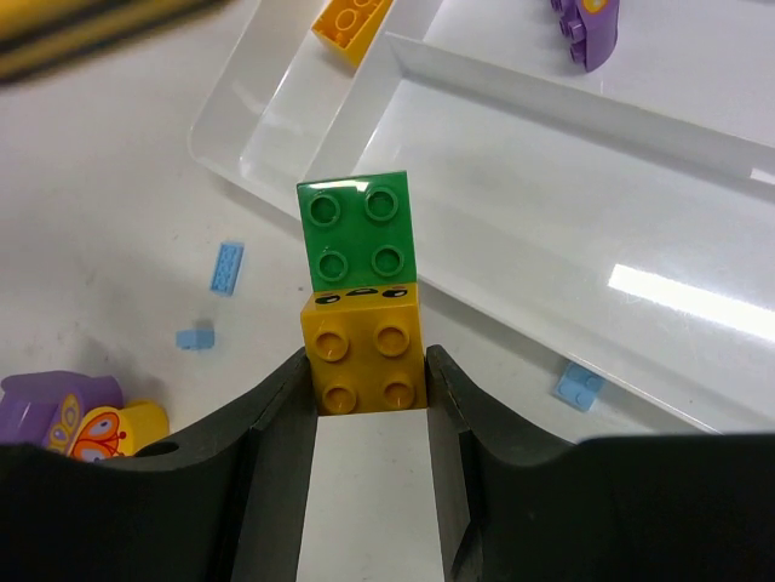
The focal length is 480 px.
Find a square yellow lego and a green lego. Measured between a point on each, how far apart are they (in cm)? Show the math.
Square yellow lego: pixel (361, 332), depth: about 12.6 cm
Green lego: pixel (356, 218), depth: about 13.6 cm
Offset across the image: about 3.1 cm
Depth offset = 13.6 - 12.6 = 1.0 cm
Straight-line distance = sqrt(offset across the image^2 + depth offset^2) = sqrt(3.1^2 + 1.0^2) = 3.3 cm
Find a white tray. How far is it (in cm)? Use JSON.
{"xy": [601, 223], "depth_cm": 21.8}
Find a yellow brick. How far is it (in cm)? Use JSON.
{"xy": [345, 27], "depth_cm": 27.1}
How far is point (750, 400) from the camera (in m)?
0.187
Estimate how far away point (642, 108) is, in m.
0.191
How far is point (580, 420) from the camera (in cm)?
21.2
